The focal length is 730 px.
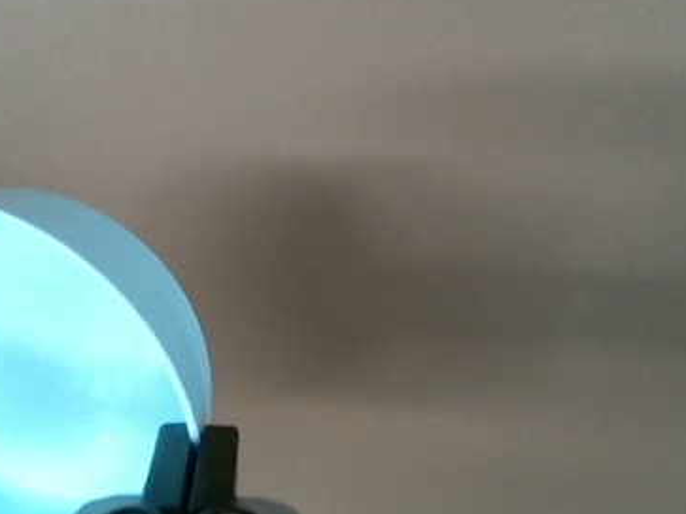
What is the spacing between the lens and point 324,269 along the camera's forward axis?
0.35 metres

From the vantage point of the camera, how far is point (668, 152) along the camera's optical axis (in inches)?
12.76

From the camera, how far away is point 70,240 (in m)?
0.14

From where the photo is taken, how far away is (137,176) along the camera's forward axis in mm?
335

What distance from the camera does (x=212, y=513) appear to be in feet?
0.40

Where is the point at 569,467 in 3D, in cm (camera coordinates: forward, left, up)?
(37.5, -10.7, -10.1)

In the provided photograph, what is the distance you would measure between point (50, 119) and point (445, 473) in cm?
25.9

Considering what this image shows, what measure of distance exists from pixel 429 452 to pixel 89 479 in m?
0.21

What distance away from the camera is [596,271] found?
13.47 inches

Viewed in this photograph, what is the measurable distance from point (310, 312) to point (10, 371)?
176 millimetres

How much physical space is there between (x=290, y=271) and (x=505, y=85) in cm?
12.7

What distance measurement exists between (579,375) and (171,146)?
0.22m

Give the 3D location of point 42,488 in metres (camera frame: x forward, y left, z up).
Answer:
(0.201, 0.085, -0.065)

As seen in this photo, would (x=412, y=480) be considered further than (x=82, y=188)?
Yes

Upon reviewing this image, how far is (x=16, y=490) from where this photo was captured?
0.20m

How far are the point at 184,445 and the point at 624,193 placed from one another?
246 mm

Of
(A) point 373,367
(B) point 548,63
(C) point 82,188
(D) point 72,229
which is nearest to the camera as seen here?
(D) point 72,229

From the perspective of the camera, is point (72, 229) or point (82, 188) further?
point (82, 188)

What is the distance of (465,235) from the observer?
33.9 cm

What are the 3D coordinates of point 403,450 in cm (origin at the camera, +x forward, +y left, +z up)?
(37.6, -2.8, -9.5)

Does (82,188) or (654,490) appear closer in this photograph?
(82,188)

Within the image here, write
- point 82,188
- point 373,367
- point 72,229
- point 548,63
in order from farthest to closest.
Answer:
point 373,367
point 82,188
point 548,63
point 72,229

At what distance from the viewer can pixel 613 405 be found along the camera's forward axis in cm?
36.3
